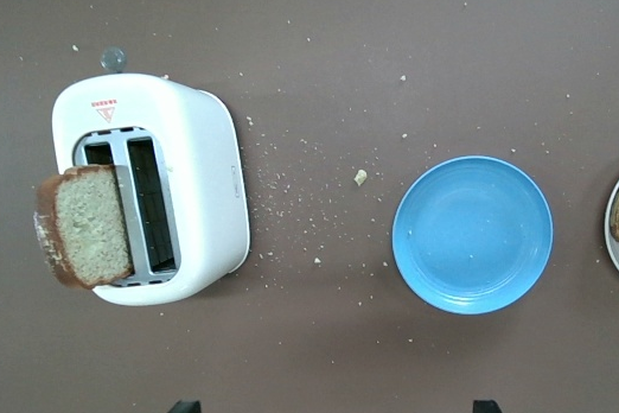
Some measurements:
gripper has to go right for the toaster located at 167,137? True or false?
false
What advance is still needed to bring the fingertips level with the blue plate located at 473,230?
42.0 centimeters.
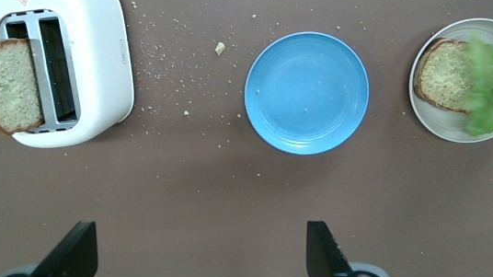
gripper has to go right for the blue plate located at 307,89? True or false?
true
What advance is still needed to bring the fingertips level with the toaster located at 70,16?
26.8 centimeters.
